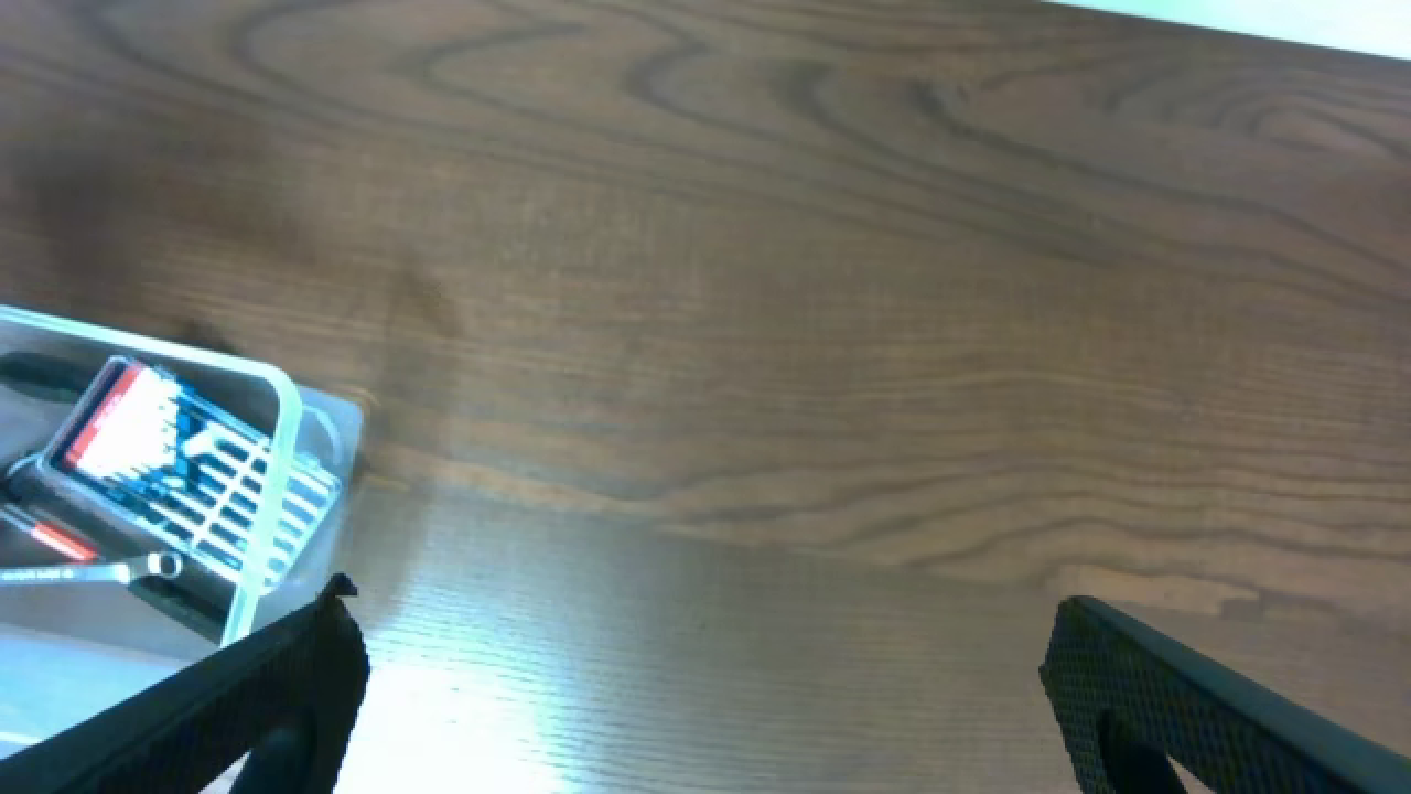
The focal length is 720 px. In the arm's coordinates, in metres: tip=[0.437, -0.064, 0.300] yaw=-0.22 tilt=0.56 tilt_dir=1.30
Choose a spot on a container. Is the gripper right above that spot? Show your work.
Container: at (228, 503)
Where the gripper would land: (684, 527)
Offset right in the picture ~ -0.239 m
Offset up in the picture ~ 0.012 m
Picture right, in the arm's axes = (cos(yaw), sin(yaw)) = (cos(-0.22), sin(-0.22)) = (0.976, -0.218)
Picture up, in the arm's axes = (-sin(yaw), cos(yaw)) = (0.218, 0.976)
Move = offset right * picture right + offset up * picture up = -0.239 * (0.976, -0.218) + 0.012 * (0.218, 0.976) = (-0.231, 0.064) m
Goal = tip + move = (0.437, -0.064) + (-0.231, 0.064) = (0.206, 0.000) m
Length of the move = sqrt((-0.231)**2 + 0.064**2) = 0.240 m
Lined up (within 0.02 m)? 0.240 >= 0.02, so no
